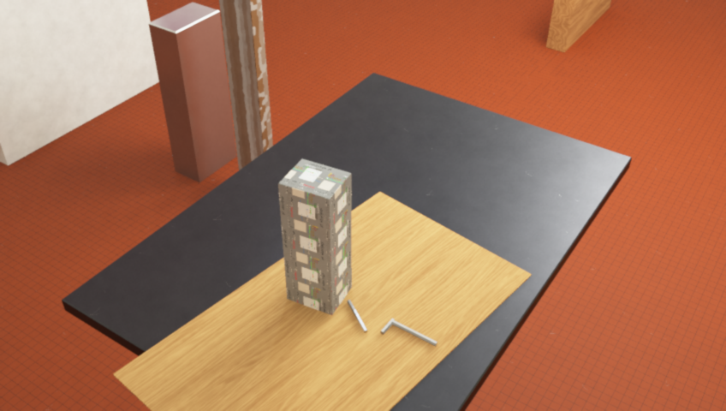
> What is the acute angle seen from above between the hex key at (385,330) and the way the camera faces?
Approximately 56 degrees
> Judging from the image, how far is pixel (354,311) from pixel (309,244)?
Approximately 14.3 centimeters
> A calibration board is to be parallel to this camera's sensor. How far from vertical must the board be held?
Approximately 39 degrees
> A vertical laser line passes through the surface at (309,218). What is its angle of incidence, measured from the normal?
Approximately 90 degrees
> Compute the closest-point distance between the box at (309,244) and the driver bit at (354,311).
Approximately 0.8 centimeters
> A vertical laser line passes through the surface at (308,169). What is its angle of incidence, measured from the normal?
Approximately 0 degrees
